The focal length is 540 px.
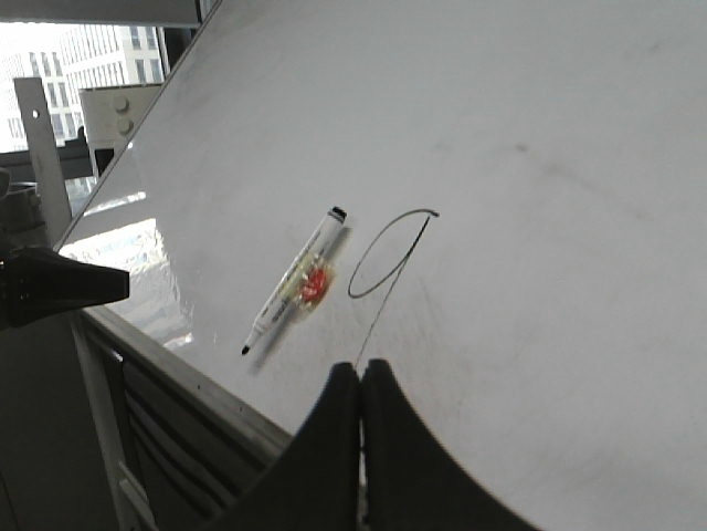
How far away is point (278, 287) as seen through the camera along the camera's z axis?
0.424m

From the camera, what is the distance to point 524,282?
0.330m

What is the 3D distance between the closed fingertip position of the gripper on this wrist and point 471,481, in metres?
0.049

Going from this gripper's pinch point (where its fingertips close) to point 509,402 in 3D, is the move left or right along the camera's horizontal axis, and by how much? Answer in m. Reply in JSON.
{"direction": "right", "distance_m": 0.083}

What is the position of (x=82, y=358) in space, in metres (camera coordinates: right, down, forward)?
(-0.431, 0.164, 0.854)

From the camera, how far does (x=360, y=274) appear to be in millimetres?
412

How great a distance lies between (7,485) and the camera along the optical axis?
3.309 ft

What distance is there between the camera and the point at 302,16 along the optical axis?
72.3 centimetres

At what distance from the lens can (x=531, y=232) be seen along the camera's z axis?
34.2 cm

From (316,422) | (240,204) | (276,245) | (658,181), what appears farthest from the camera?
(240,204)

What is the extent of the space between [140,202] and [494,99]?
53.1 centimetres

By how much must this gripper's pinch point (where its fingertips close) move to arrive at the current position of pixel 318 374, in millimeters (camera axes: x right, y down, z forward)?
(-29, 55, 272)

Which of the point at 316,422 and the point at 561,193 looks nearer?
the point at 316,422

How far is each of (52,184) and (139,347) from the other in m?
0.456

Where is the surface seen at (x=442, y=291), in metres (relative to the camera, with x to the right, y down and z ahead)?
(0.057, 0.025, 0.363)

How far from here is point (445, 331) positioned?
1.138ft

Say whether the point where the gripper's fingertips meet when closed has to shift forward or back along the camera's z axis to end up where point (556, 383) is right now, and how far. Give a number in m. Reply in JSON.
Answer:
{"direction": "forward", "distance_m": 0.172}

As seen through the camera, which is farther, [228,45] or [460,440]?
[228,45]

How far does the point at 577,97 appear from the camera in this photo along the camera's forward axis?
367mm

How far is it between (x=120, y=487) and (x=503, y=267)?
825 mm

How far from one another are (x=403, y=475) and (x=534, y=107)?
1.191 feet

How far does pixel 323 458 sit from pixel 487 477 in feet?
0.796

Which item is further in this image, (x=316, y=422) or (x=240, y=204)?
(x=240, y=204)

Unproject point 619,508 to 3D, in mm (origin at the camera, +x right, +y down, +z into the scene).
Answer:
(117, 114, 245)

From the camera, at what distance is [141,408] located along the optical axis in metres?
0.602

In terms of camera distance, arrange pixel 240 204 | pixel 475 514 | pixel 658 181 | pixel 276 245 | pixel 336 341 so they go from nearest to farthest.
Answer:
pixel 475 514 < pixel 658 181 < pixel 336 341 < pixel 276 245 < pixel 240 204

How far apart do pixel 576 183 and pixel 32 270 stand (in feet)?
1.180
